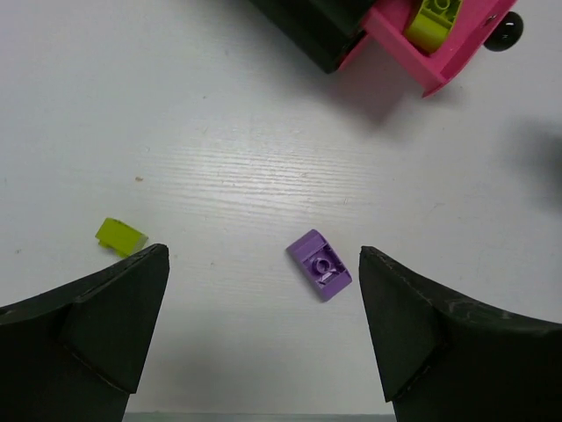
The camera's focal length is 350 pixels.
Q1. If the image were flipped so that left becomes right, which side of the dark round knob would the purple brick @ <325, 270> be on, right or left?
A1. Right.

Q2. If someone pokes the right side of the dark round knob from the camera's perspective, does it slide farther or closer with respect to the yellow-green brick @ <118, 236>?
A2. Closer.

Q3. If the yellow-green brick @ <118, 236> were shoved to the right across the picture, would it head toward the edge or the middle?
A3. The middle.

